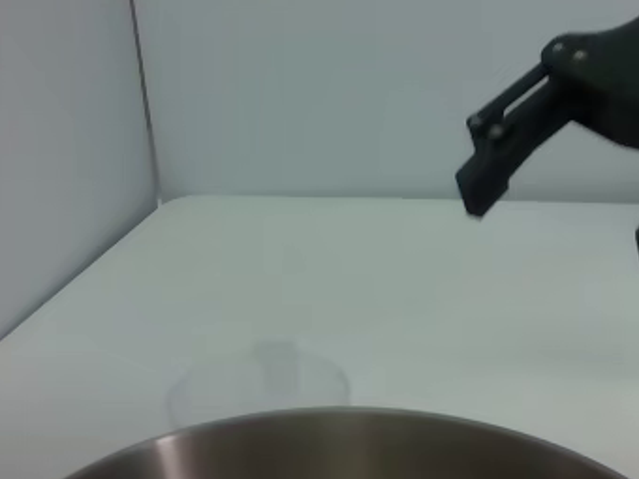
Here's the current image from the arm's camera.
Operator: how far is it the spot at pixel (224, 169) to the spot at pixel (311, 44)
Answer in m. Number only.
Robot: 0.123
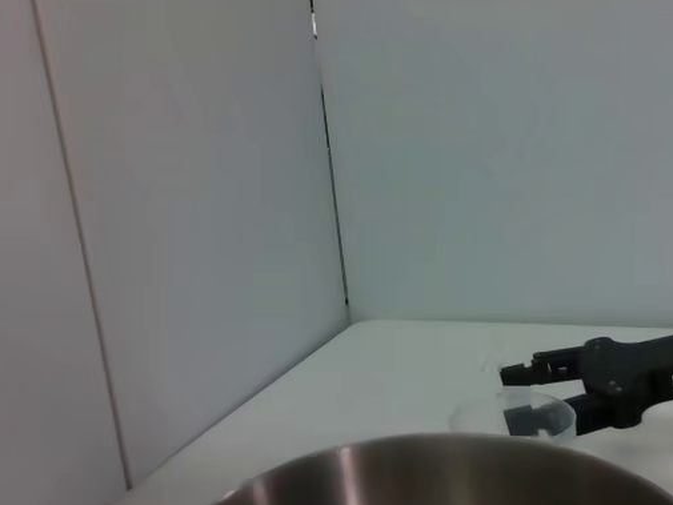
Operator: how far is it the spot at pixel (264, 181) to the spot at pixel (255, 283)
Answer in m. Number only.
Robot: 0.098
